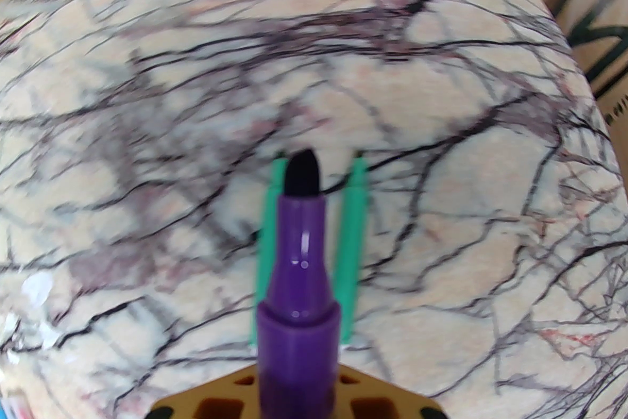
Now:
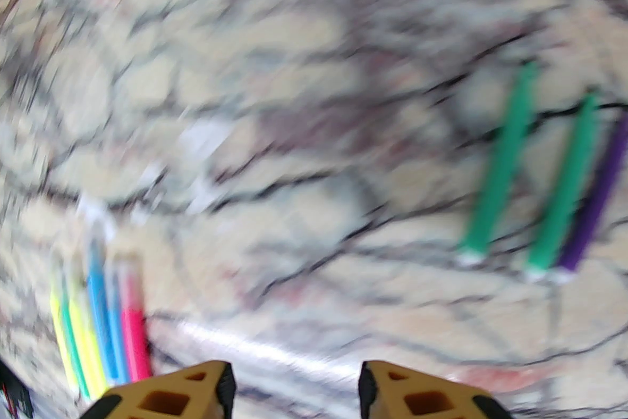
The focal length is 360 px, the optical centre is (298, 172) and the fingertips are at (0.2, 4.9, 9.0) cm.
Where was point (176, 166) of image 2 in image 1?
[25, 314]
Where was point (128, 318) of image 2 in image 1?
out of view
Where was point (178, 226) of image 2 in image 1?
[40, 361]
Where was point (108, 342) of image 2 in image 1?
out of view
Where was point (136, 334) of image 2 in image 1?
out of view
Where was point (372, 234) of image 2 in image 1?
[176, 345]
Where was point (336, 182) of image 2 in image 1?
[135, 310]
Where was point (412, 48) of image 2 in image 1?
[174, 175]
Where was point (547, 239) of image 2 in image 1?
[340, 312]
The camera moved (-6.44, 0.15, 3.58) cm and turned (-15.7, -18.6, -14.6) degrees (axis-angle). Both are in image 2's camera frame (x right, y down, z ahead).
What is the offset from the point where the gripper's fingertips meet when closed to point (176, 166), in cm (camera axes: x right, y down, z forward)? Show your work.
Match in image 1: (25, 314)
Lens distortion: too large to triangulate
Depth by eye ≈ 22.7 cm
Right of the camera ≈ -8.0 cm
Down from the camera ≈ -0.4 cm
From the fingertips = (right, down, depth) − fingertips = (-8.0, -0.4, 22.7) − (0.2, 4.9, 9.0) = (-8.2, -5.3, 13.7) cm
Would the fingertips close on that exact spot? no
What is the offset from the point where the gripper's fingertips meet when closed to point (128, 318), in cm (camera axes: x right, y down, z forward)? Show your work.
Match in image 1: out of view, so can't triangulate
Depth by eye ≈ 21.7 cm
Right of the camera ≈ -12.1 cm
Down from the camera ≈ 10.4 cm
From the fingertips = (right, down, depth) − fingertips = (-12.1, 10.4, 21.7) − (0.2, 4.9, 9.0) = (-12.3, 5.5, 12.7) cm
Would the fingertips close on that exact spot? no
